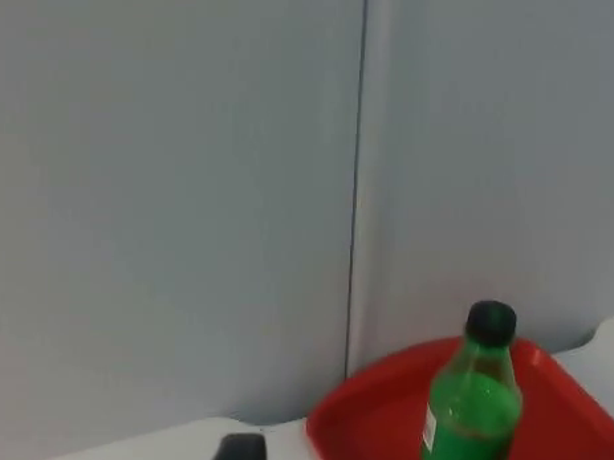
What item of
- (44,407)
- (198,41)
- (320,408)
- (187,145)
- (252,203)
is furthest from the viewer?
(320,408)

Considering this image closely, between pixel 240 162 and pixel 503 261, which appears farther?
pixel 503 261

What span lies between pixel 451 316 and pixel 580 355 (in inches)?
6.07

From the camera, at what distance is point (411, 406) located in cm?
76.4

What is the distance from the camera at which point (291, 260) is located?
0.67 metres

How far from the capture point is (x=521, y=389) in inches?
30.89

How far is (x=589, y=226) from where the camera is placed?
2.524 feet

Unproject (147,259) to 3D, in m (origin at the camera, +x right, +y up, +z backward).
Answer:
(-0.122, -0.022, -0.622)

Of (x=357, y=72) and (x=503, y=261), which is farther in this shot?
(x=503, y=261)

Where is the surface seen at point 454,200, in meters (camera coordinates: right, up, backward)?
(0.124, 0.024, -0.693)

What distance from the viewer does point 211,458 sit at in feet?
2.35

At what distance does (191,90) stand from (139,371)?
0.26 meters

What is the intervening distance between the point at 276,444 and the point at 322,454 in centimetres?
4.8

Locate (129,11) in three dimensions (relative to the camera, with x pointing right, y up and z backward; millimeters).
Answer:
(-110, 135, -509)

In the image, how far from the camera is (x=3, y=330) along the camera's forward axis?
613 millimetres

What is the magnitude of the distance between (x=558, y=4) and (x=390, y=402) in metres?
0.38

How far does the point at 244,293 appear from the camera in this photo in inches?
26.54

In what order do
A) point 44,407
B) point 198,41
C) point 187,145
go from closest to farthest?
point 198,41, point 187,145, point 44,407

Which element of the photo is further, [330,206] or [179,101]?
[330,206]

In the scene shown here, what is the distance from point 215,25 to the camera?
534 millimetres

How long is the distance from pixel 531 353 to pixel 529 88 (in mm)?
281

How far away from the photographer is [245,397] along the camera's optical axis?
0.75m

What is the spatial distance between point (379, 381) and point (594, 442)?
19.7 centimetres
